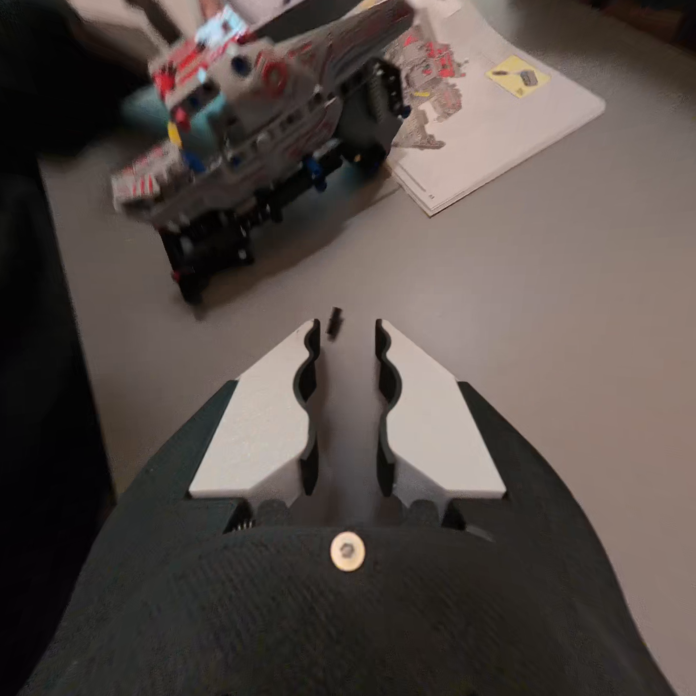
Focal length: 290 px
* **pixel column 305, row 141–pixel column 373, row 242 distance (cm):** 6.6
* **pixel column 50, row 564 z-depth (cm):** 20.7
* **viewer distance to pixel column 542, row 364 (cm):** 14.7
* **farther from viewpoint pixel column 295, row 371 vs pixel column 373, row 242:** pixel column 373, row 242
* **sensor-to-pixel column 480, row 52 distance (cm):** 21.6
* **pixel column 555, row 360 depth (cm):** 14.6
